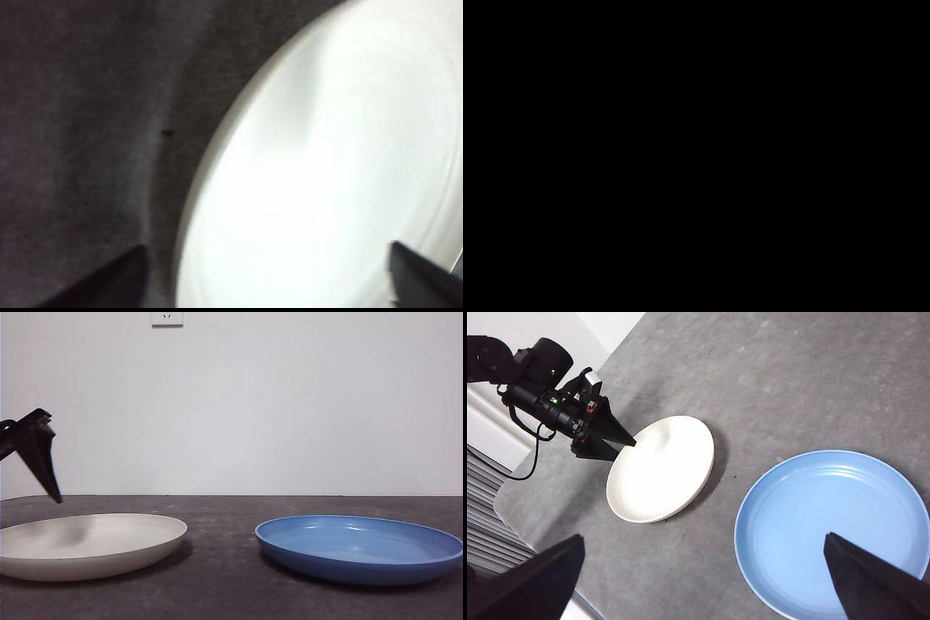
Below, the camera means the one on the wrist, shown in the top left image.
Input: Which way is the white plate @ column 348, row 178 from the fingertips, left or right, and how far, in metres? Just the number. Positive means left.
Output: -0.036
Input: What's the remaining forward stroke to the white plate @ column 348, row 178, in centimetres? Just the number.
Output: 6.3
